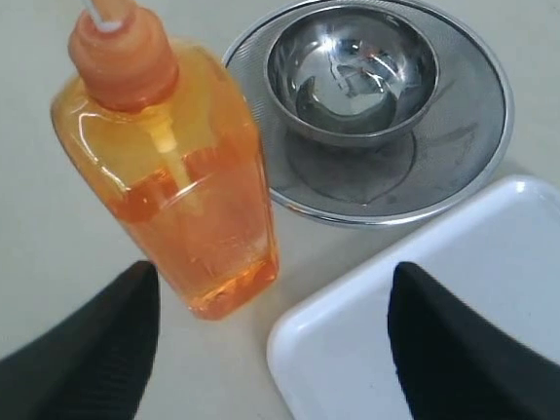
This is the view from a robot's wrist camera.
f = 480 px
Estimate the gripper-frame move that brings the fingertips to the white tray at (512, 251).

Right: 6.9 in, then down: 4.5 in, then forward: 8.4 in.

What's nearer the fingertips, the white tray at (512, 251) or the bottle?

The bottle.

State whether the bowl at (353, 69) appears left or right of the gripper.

Right.

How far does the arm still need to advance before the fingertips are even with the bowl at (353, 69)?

12.4 in.

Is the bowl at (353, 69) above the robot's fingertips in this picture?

Yes.

